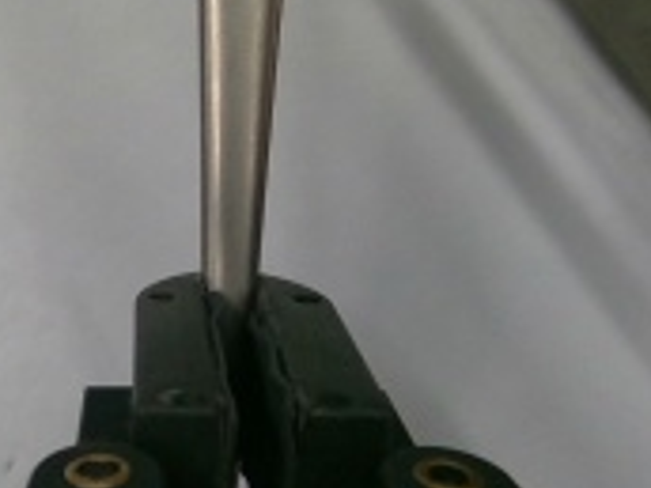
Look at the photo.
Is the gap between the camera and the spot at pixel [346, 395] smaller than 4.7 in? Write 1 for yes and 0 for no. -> 1
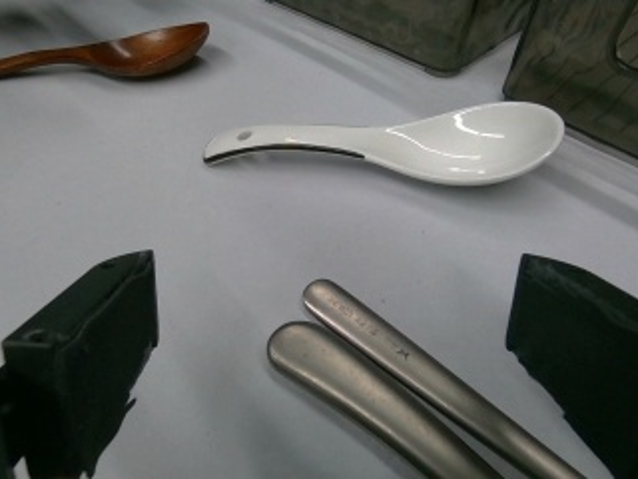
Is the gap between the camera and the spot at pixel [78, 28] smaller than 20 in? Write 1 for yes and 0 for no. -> 1
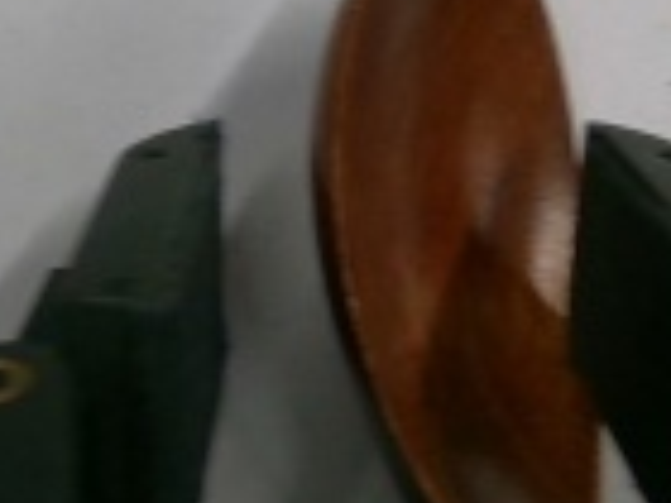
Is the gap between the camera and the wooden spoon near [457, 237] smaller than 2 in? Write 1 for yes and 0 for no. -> 0
